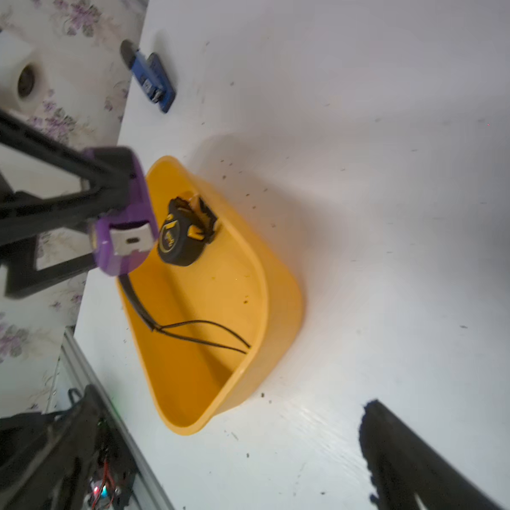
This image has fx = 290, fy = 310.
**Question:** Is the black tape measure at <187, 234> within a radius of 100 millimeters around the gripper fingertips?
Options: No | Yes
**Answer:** No

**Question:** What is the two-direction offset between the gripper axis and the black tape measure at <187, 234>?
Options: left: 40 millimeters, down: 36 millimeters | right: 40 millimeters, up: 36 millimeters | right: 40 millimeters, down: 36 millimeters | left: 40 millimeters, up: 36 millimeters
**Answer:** left: 40 millimeters, down: 36 millimeters

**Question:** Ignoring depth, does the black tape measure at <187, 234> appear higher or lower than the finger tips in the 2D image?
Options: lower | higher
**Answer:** higher

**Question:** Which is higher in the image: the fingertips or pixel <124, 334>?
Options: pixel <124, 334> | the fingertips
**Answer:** pixel <124, 334>

